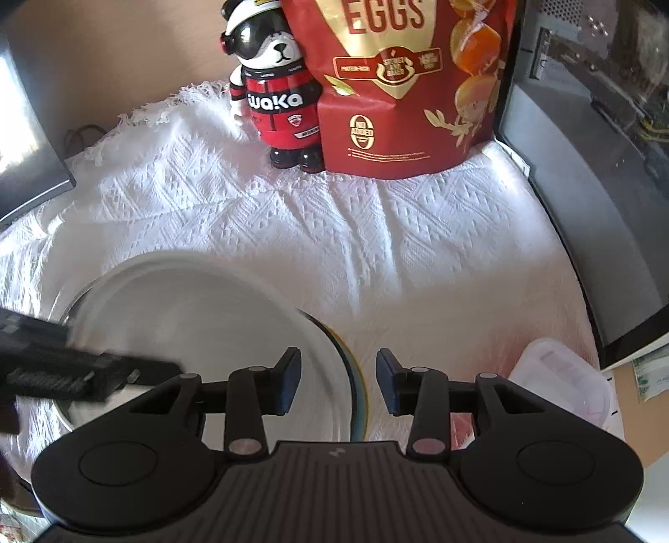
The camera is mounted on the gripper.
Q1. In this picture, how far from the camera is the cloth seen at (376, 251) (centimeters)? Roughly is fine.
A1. Approximately 33 centimeters

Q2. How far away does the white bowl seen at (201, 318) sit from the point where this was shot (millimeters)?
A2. Approximately 167 millimeters

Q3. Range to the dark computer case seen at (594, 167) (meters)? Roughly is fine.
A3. Approximately 0.22 meters

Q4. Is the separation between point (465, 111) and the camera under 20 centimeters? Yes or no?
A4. No

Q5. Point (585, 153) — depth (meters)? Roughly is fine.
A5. Approximately 0.23 meters

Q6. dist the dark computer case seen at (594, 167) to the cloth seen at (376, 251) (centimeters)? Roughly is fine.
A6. Approximately 25 centimeters

